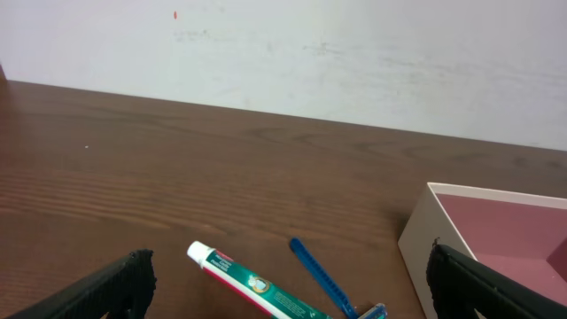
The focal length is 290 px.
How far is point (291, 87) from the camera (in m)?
0.582
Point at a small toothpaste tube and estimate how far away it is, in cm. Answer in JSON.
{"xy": [278, 304], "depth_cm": 24.4}
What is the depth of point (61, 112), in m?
0.499
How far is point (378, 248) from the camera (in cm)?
33.0
